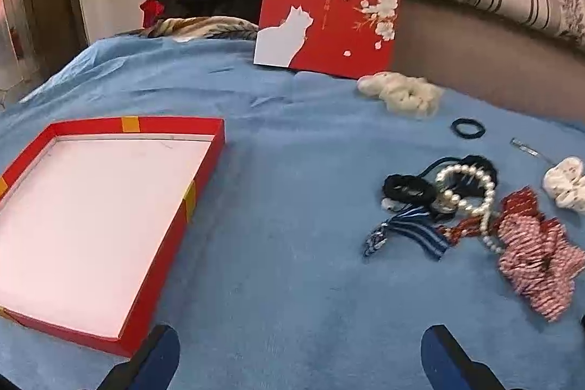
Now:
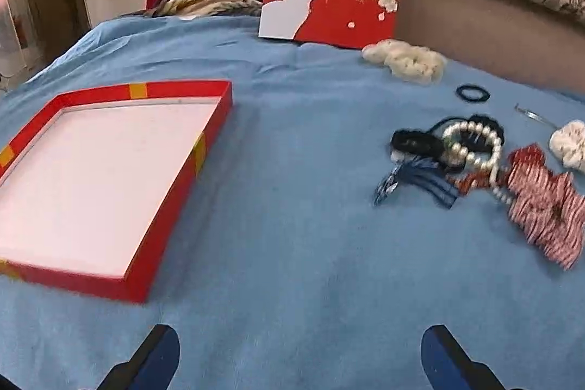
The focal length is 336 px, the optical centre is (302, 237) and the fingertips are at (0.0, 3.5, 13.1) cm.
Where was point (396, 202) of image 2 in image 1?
[387, 255]
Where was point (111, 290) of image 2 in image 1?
[106, 347]
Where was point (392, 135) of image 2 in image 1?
[384, 180]
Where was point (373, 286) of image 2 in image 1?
[362, 344]
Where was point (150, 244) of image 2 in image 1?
[144, 300]
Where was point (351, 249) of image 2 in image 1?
[341, 306]
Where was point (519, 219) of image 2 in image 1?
[508, 271]
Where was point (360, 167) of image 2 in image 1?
[353, 213]
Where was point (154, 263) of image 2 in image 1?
[148, 318]
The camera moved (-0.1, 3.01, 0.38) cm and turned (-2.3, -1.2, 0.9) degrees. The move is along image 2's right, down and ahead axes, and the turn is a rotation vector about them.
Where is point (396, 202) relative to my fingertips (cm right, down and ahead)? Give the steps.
In image 1: (387, 255)
Lens distortion: small
Without the rotation = (387, 255) rotated by (2.3, 1.2, -0.9) degrees = (395, 240)
Disparity in y = 240 - 202 = 38 px
Pixels from centre = 240 - 237 = 3 px
Depth = (focal length · move down - pixels from centre · move ahead) / disparity = (336 · 3.01 - 3 · 0.38) / 38 = (1011.36 - 1.14) / 38 = 1010.22 / 38 = 26.6 cm
Right of the camera ≈ 7.8 cm
Down from the camera ≈ -2.9 cm
Offset = (right, down, depth) - fingertips = (7.8, -2.9, 26.6) - (0.0, 3.5, 13.1) = (7.8, -6.4, 13.5) cm
Between the fingers? no
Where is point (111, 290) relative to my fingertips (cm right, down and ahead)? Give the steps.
In image 1: (106, 347)
Lens distortion: too large to triangulate
Depth by eye ≈ 17.9 cm
Right of the camera ≈ -11.6 cm
Down from the camera ≈ 3.3 cm
Offset = (right, down, depth) - fingertips = (-11.6, 3.3, 17.9) - (0.0, 3.5, 13.1) = (-11.6, -0.2, 4.8) cm
Between the fingers? no
